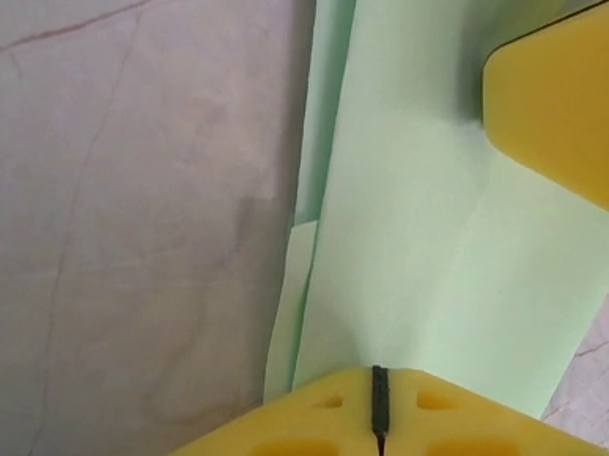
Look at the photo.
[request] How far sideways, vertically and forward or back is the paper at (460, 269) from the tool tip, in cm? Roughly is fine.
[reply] 1 centimetre right, 1 centimetre up and 2 centimetres forward in the hand's frame.
